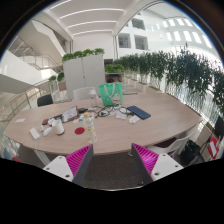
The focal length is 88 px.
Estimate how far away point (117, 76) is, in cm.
334.8
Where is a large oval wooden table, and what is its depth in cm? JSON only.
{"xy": [110, 135], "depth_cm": 62.6}
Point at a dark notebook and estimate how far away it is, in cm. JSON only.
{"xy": [139, 112], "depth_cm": 86.5}
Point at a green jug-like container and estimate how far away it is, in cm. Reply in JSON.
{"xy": [110, 94], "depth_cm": 100.5}
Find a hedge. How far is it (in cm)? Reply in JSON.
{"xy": [175, 68], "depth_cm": 184.2}
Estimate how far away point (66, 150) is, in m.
0.496
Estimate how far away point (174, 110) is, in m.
0.858
